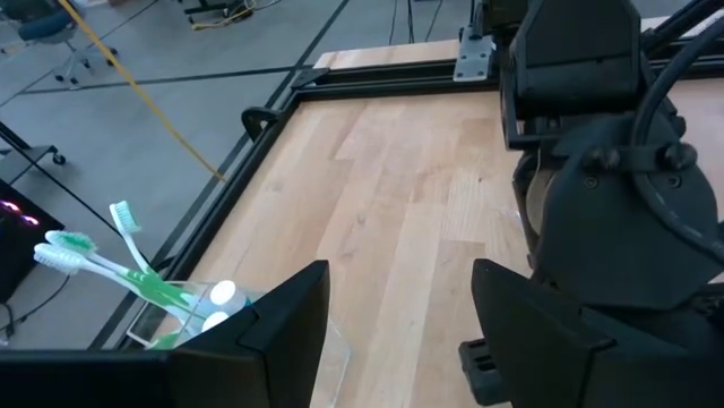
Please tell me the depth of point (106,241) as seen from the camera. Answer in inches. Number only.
73.9
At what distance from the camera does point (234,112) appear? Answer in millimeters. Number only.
2470
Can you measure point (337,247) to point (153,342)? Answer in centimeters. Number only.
22.7
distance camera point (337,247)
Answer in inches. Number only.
16.8
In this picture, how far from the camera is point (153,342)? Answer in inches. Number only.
15.7
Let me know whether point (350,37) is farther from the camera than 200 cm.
Yes.
